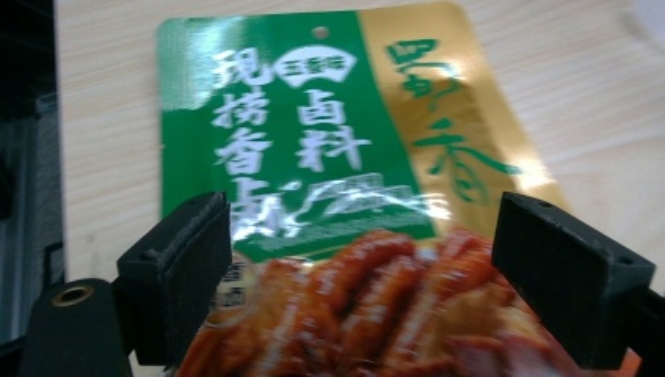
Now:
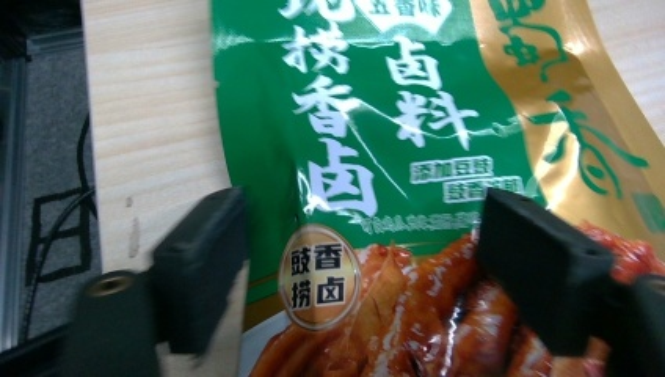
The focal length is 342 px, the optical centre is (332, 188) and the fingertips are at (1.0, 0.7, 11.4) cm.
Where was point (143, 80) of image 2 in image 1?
[107, 139]
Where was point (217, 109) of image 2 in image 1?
[160, 158]
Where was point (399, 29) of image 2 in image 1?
[310, 83]
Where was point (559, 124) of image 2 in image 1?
[439, 146]
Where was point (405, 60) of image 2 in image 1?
[315, 106]
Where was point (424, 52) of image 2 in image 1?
[332, 97]
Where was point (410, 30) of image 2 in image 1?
[319, 83]
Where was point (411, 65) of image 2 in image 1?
[320, 108]
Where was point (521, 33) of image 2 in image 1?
[416, 71]
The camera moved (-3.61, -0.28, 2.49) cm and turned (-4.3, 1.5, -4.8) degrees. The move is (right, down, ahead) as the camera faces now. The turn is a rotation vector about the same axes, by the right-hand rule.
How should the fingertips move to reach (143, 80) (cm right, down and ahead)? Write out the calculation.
In image 1: (107, 139)
Lens distortion: small
With the camera's turn undone = (107, 139) rotated by (4.3, -1.5, 4.8) degrees = (96, 92)
Parallax in x = 96 − 143 = -47 px
Pixels from centre = 96 − 332 = -236 px
Depth = (focal length × move right − pixels from centre × move ahead) / parallax = (342 × (-3.61) − (-236) × 2.49) / (-47) = (-1234.62 − (-587.64)) / (-47) = -646.98 / (-47) = 13.8 cm
Right of the camera = (x − centre x) × depth / focal length = (143 − 332) × 13.8 / 342 = -7.6 cm
Down from the camera = (y − centre y) × depth / focal length = (80 − 188) × 13.8 / 342 = -4.4 cm
Offset = (right, down, depth) − fingertips = (-7.6, -4.4, 13.8) − (1.0, 0.7, 11.4) = (-8.6, -5.1, 2.4) cm
If I closed now, would that point be between the fingertips? no
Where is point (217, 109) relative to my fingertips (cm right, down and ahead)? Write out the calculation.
In image 1: (160, 158)
Lens distortion: small
With the camera's turn undone = (160, 158) rotated by (4.3, -1.5, 4.8) degrees = (151, 116)
Parallax in x = 151 − 217 = -66 px
Pixels from centre = 151 − 332 = -181 px
Depth = (focal length × move right − pixels from centre × move ahead) / parallax = (342 × (-3.61) − (-181) × 2.49) / (-66) = (-1234.62 − (-450.69)) / (-66) = -783.93 / (-66) = 11.9 cm
Right of the camera = (x − centre x) × depth / focal length = (217 − 332) × 11.9 / 342 = -4.0 cm
Down from the camera = (y − centre y) × depth / focal length = (109 − 188) × 11.9 / 342 = -2.7 cm
Offset = (right, down, depth) − fingertips = (-4.0, -2.7, 11.9) − (1.0, 0.7, 11.4) = (-5.0, -3.4, 0.5) cm
If I closed now, would that point be between the fingertips? no
